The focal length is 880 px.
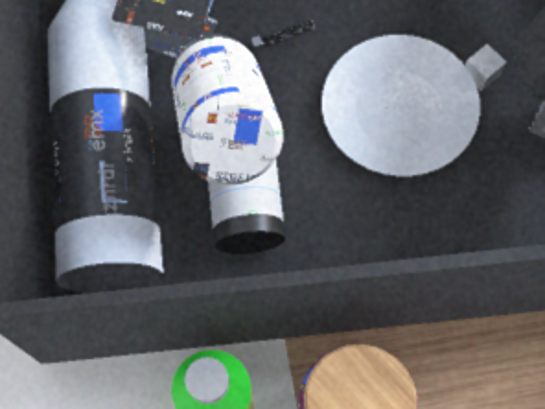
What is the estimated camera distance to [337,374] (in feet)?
2.013

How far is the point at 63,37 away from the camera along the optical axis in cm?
76.2

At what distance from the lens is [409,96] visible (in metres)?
0.828

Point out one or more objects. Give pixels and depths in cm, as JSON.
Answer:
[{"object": "jar", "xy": [225, 111], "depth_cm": 61.4}]

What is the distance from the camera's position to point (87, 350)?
716 millimetres

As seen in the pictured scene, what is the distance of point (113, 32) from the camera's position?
76.3 centimetres

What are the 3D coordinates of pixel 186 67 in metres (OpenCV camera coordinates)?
(-0.067, -0.106, 0.685)

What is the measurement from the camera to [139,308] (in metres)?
0.607

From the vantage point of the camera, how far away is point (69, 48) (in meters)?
0.756

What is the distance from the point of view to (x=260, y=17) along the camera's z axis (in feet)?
2.832

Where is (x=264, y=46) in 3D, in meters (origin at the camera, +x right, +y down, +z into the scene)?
(-0.008, -0.149, 0.843)
